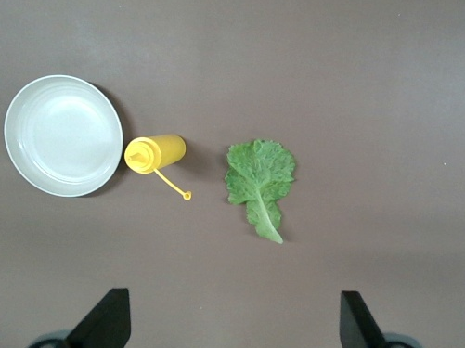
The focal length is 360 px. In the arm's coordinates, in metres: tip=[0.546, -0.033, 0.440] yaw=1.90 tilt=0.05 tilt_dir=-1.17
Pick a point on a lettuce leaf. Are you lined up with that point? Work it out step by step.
Lettuce leaf: at (258, 178)
Where the gripper would land: (265, 174)
Error right in the picture ≈ -0.012 m
Error up in the picture ≈ -0.007 m
Picture right, in the arm's axes = (cos(yaw), sin(yaw)) = (cos(1.90), sin(1.90)) = (-0.323, 0.946)
Picture up, in the arm's axes = (-sin(yaw), cos(yaw)) = (-0.946, -0.323)
Move = error right × picture right + error up × picture up = -0.012 × (-0.323, 0.946) + (-0.007) × (-0.946, -0.323) = (0.010, -0.009) m
Goal = tip + move = (0.546, -0.033) + (0.010, -0.009) = (0.556, -0.042) m
Distance to move = √(0.010² + (-0.009)²) = 0.013 m
Lined up (within 0.02 m)? 0.013 < 0.02, so yes
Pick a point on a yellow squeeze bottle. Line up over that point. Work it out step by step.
Yellow squeeze bottle: at (149, 153)
Where the gripper would land: (265, 174)
Error right in the picture ≈ -0.146 m
Error up in the picture ≈ 0.045 m
Picture right, in the arm's axes = (cos(yaw), sin(yaw)) = (cos(1.90), sin(1.90)) = (-0.323, 0.946)
Picture up, in the arm's axes = (-sin(yaw), cos(yaw)) = (-0.946, -0.323)
Move = error right × picture right + error up × picture up = -0.146 × (-0.323, 0.946) + 0.045 × (-0.946, -0.323) = (0.005, -0.153) m
Goal = tip + move = (0.546, -0.033) + (0.005, -0.153) = (0.551, -0.186) m
Distance to move = √(0.005² + (-0.153)²) = 0.153 m
Already lined up (within 0.02 m)? 0.153 ≥ 0.02, so no
